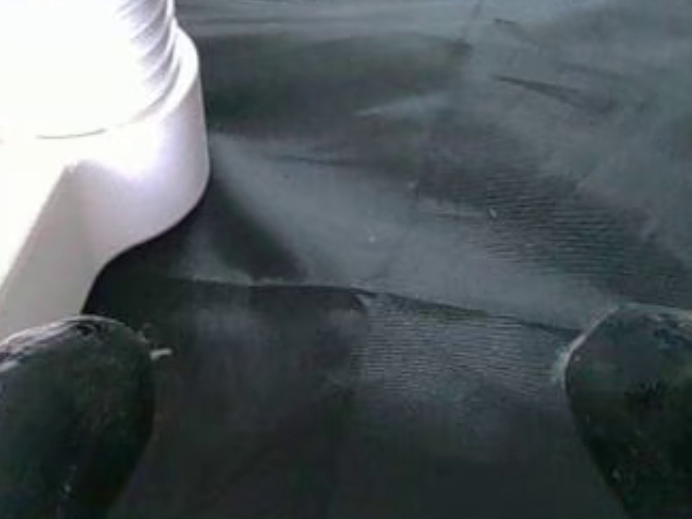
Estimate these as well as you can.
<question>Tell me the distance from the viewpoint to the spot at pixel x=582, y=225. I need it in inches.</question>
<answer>About 9.2 inches from the camera.</answer>
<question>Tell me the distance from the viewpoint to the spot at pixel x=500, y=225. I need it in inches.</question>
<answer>About 9.3 inches from the camera.</answer>
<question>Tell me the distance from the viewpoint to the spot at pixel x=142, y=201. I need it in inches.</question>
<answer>About 8.9 inches from the camera.</answer>
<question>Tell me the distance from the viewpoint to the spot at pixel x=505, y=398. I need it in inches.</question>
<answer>About 7.8 inches from the camera.</answer>
